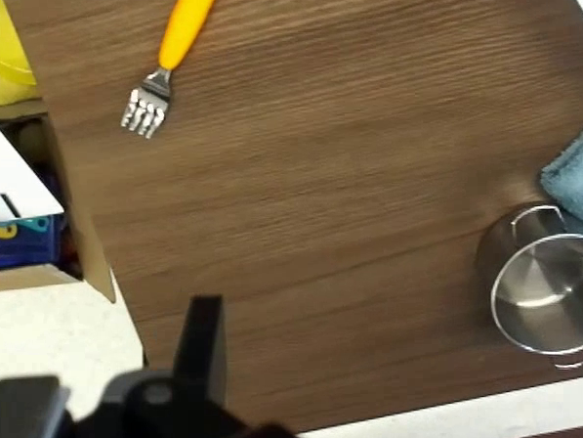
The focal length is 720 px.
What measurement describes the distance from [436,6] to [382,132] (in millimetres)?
98

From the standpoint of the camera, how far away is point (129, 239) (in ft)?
1.938

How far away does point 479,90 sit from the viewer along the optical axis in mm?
534

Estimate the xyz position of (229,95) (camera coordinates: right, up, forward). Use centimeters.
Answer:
(-4.6, 9.3, 54.4)

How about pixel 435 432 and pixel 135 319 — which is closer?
pixel 135 319

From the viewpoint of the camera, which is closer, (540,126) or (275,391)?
(540,126)

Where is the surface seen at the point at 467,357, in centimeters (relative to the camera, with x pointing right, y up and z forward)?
(15.4, -12.2, 62.4)

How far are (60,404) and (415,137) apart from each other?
46.5 centimetres

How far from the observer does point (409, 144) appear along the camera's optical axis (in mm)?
552

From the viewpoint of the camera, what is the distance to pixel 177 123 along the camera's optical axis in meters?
0.554

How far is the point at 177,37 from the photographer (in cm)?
51.3

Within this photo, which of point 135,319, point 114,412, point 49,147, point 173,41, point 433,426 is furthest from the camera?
point 433,426

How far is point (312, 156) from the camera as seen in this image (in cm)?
55.9

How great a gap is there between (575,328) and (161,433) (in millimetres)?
514

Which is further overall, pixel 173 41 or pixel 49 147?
pixel 49 147

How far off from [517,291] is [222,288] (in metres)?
0.244

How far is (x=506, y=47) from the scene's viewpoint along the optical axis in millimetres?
521

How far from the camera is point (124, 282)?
23.79 inches

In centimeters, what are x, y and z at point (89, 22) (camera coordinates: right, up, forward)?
(-14.7, 14.3, 52.9)

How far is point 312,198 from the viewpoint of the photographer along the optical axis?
572 mm

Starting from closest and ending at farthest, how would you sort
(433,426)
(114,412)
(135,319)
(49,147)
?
1. (114,412)
2. (135,319)
3. (49,147)
4. (433,426)

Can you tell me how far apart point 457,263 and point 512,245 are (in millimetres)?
70
